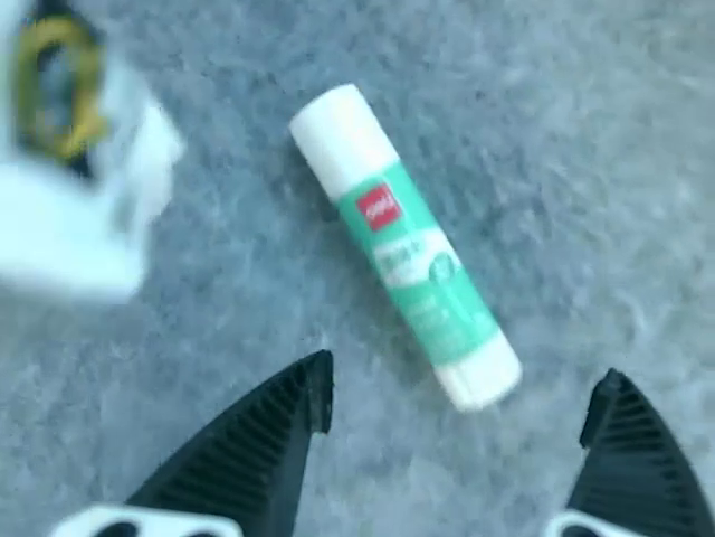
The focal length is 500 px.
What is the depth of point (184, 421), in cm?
14.0
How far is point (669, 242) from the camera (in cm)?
14.5
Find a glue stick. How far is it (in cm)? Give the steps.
Pixel: (402, 245)
Edge pixels: (317, 98), (495, 400)
Size in the image = sqrt((495 - 317)**2 + (400 - 98)**2) = 351 px
True size ~ 8.9 cm
Distance from the camera = focal length * true size / size in the image = 500 * 8.9 / 351 = 12.7 cm
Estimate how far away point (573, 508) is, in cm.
8.0
